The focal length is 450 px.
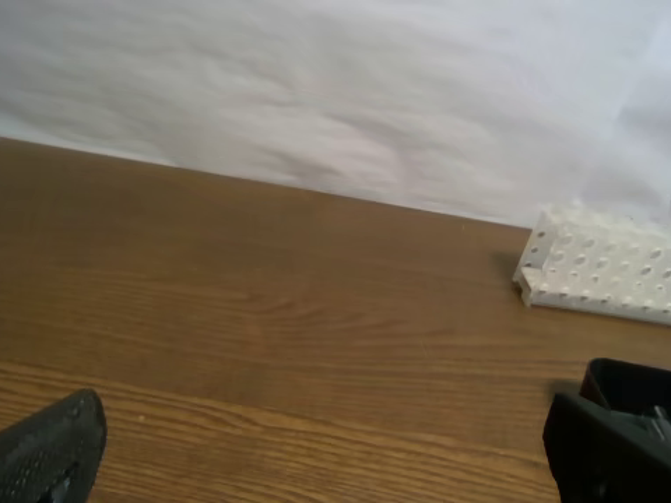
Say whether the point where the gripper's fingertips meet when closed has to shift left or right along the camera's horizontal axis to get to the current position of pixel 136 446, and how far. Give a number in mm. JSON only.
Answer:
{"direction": "left", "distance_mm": 116}

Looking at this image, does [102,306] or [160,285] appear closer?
[102,306]

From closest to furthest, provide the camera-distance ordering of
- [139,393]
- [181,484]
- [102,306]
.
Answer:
[181,484] → [139,393] → [102,306]

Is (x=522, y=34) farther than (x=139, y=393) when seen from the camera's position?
Yes

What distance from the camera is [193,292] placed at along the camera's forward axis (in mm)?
397

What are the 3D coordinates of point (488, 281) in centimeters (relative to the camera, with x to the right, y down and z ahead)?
(16.6, 3.3, 49.7)

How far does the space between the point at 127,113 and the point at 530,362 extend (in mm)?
569

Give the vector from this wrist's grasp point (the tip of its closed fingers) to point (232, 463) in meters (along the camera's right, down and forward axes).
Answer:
(-0.059, 0.090, 0.169)

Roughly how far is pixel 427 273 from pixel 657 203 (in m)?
0.36

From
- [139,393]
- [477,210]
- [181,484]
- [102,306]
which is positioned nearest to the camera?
[181,484]

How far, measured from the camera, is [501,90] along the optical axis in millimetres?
554

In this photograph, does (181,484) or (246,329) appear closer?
(181,484)

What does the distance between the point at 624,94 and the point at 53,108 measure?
73.4 cm

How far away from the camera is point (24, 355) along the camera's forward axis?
12.11 inches

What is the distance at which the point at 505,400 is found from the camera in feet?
1.14

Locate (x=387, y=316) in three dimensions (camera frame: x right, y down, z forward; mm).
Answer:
(48, 59, 415)

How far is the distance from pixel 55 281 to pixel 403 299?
1.028 ft

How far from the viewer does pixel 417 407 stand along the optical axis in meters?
0.33

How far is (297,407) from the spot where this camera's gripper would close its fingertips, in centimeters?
22.5

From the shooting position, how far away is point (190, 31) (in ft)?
1.78

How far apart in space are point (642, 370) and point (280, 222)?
374 millimetres

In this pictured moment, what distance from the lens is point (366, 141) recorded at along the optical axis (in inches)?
23.54

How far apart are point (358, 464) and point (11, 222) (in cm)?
41.3

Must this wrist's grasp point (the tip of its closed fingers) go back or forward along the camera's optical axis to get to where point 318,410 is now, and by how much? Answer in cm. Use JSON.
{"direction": "forward", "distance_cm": 21.3}

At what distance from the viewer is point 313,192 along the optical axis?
632 millimetres

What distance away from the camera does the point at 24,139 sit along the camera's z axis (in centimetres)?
63.2

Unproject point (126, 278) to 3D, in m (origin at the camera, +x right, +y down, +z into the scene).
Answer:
(-0.188, 0.024, 0.400)
